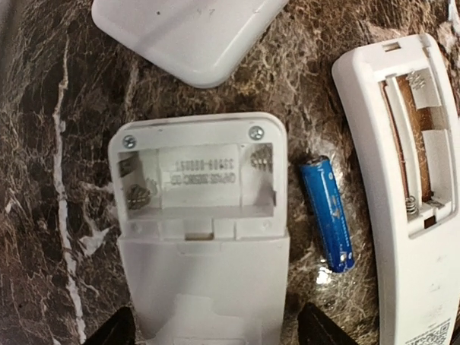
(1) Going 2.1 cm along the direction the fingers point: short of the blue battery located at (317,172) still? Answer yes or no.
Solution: No
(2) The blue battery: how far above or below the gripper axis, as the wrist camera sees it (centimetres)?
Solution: Up by 5.8 cm
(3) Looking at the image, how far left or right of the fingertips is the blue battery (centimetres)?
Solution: Right by 3.0 cm
